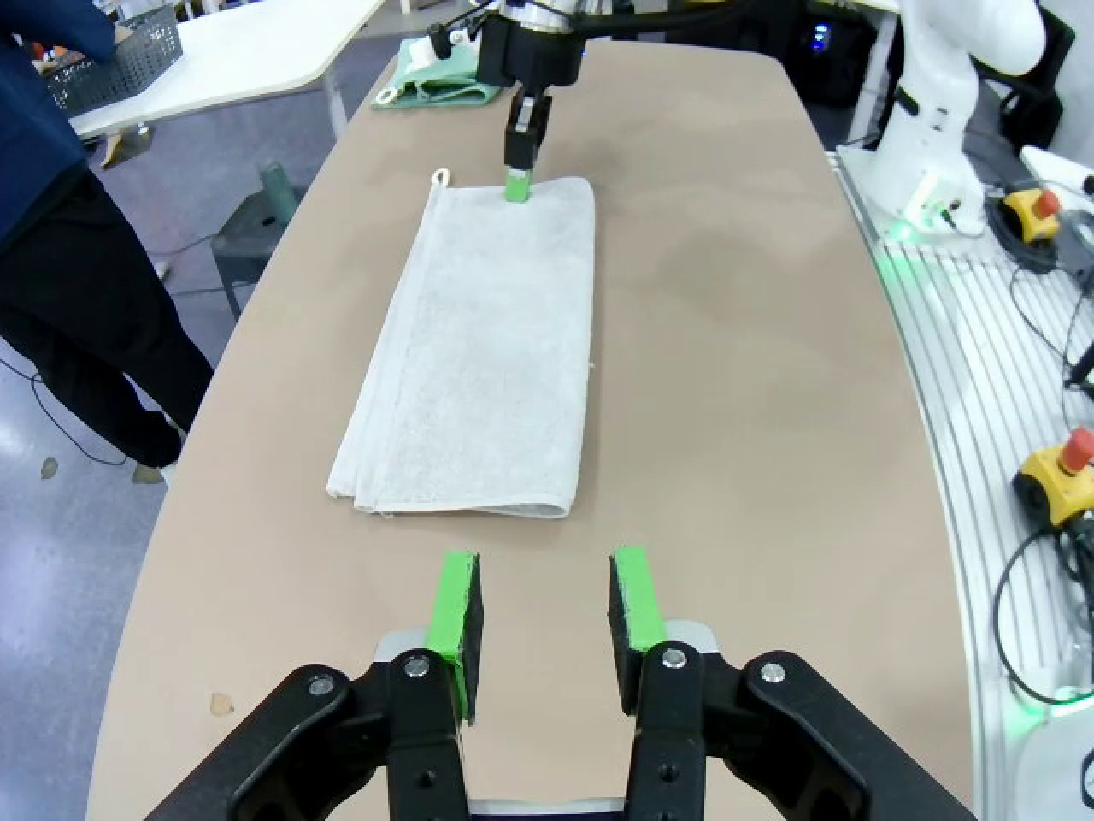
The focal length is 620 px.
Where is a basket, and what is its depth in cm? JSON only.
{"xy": [129, 41], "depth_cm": 88.6}
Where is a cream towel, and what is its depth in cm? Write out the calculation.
Position in the image: (488, 327)
Edge pixels: (379, 336), (590, 357)
Span in pixels = √((590 - 379)² + (357 - 336)²) = 212 px
True span ≈ 17.5 cm
Distance from the camera = focal length · true span / span in pixels = 620 · 17.5 / 212 = 51.2 cm
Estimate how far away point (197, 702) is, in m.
0.339
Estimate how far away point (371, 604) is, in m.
0.379
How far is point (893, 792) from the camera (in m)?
0.062
